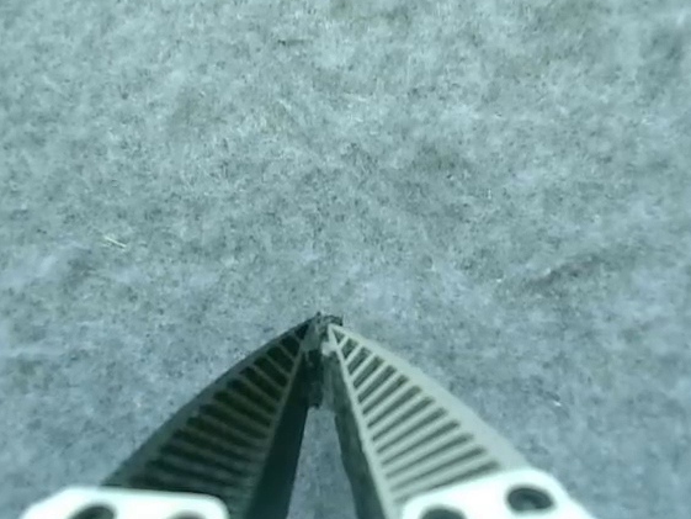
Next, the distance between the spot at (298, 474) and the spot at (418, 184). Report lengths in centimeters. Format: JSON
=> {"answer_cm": 7.8}
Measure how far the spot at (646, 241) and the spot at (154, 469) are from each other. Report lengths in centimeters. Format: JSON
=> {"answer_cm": 12.1}
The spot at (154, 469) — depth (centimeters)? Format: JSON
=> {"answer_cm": 8.3}
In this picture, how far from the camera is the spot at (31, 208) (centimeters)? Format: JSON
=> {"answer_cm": 15.0}
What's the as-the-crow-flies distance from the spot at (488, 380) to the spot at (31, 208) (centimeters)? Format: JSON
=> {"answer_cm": 12.7}
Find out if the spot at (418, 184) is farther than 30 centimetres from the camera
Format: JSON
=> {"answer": false}
